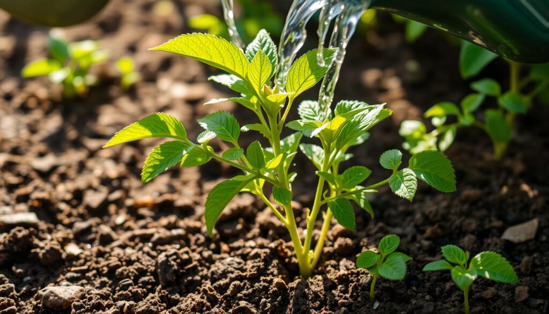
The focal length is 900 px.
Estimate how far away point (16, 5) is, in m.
0.792
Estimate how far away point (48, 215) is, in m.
0.807
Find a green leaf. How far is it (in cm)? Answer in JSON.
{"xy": [209, 51], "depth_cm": 61.4}
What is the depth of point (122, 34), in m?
1.128
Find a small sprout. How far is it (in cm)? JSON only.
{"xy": [277, 148], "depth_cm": 65.8}
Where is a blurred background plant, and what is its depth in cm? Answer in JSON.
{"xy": [68, 65], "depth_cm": 103.9}
